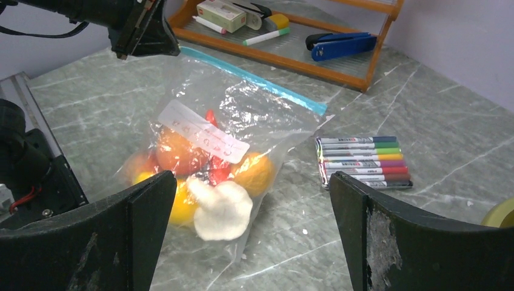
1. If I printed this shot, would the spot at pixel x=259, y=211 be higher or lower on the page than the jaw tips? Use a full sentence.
The spot at pixel x=259, y=211 is lower in the shot.
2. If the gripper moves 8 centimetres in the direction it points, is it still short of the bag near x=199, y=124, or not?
Yep.
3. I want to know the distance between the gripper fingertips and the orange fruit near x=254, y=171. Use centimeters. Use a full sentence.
The distance from the fingertips to the orange fruit near x=254, y=171 is 21.3 centimetres.
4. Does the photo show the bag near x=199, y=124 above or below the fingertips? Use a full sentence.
The bag near x=199, y=124 appears above the fingertips in the photo.
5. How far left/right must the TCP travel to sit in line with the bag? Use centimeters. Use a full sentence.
Seen from the wrist camera, the bag is offset from the fingertips by 8.3 centimetres to the left.
